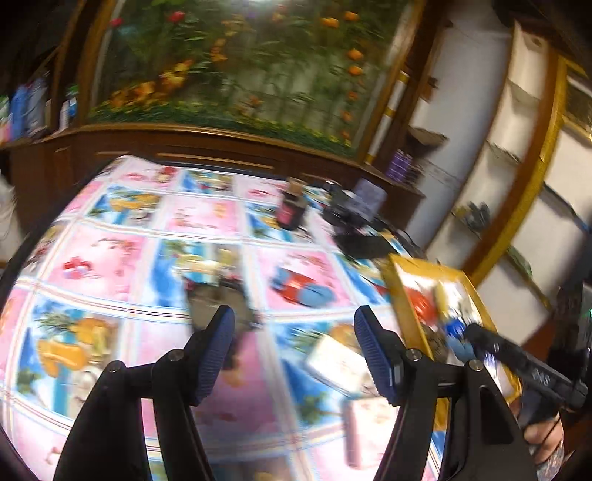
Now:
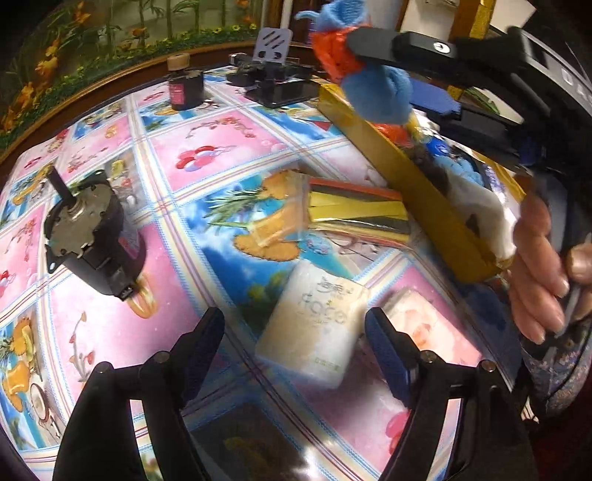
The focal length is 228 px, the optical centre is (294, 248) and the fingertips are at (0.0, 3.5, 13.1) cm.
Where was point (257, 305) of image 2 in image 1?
[308, 407]
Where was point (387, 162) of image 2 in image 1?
[410, 336]
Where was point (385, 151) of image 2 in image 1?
[412, 327]
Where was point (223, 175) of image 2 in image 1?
[306, 313]
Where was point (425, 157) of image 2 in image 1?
[439, 342]
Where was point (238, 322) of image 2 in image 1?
[295, 413]
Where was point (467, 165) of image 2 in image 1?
[469, 349]
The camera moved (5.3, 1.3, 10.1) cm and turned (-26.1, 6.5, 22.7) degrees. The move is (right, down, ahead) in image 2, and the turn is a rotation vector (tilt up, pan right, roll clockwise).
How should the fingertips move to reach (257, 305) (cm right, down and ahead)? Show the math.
In image 1: (308, 407)
Lens distortion: too large to triangulate
Depth by eye ≈ 13.7 cm
Right of the camera = (x - centre x) × depth / focal length = (257 - 294) × 13.7 / 228 = -2.2 cm
Down from the camera = (y - centre y) × depth / focal length = (305 - 248) × 13.7 / 228 = 3.4 cm
Offset = (right, down, depth) - fingertips = (-2.2, 3.4, 13.7) - (0.0, 3.5, 13.1) = (-2.2, -0.1, 0.6) cm
Between the fingers? maybe
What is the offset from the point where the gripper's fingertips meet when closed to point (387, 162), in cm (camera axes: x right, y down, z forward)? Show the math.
In image 1: (410, 336)
Lens distortion: too large to triangulate
Depth by eye ≈ 20.6 cm
Right of the camera ≈ 9.4 cm
Down from the camera ≈ -8.8 cm
Offset = (right, down, depth) - fingertips = (9.4, -8.8, 20.6) - (0.0, 3.5, 13.1) = (9.4, -12.3, 7.5) cm
Between the fingers? no
